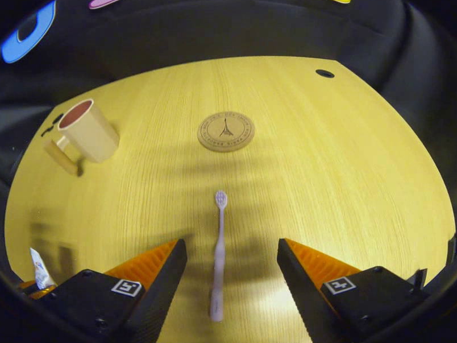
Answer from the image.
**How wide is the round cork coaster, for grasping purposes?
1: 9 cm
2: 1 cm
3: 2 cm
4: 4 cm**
1: 9 cm

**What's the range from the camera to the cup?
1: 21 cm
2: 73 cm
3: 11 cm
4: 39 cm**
1: 21 cm

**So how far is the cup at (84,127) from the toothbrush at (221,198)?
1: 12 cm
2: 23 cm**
2: 23 cm

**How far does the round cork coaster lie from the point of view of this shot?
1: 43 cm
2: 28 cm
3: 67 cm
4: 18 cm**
2: 28 cm

